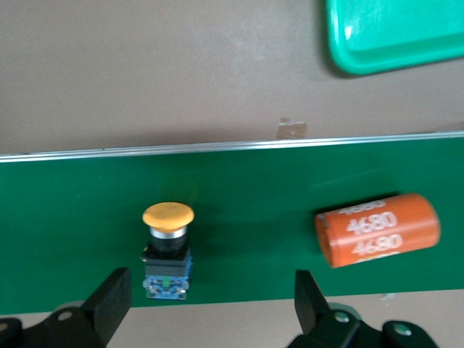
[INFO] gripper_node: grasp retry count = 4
**Work out where to send the fingers, relative to themselves, to reach the green conveyor belt at pixel column 253, row 210.**
2.8 centimeters to the right, 2.1 centimeters up and 7.9 centimeters forward from the fingertips.

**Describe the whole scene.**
A green belt-like strip with a metal edge runs across a grey-beige surface. A push button with a yellow-orange cap and an orange cylinder with white numbers lie on the strip. Part of a green tray shows at the top right, and two black gripper fingers reach in from the bottom.

**Side offset from my fingertips to the yellow-capped button at pixel column 168, row 247?**
Roughly 4.1 centimeters to the left for the yellow-capped button at pixel column 168, row 247.

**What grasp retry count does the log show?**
4

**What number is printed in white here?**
4680

**What distance is the orange numbered cylinder at pixel column 376, row 229 from the robot's fingertips?**
Distance is 13.5 centimeters.

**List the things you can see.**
A push button with a yellow-orange cap, an orange cylinder, a green belt-like strip, part of a green tray and two black gripper fingers.

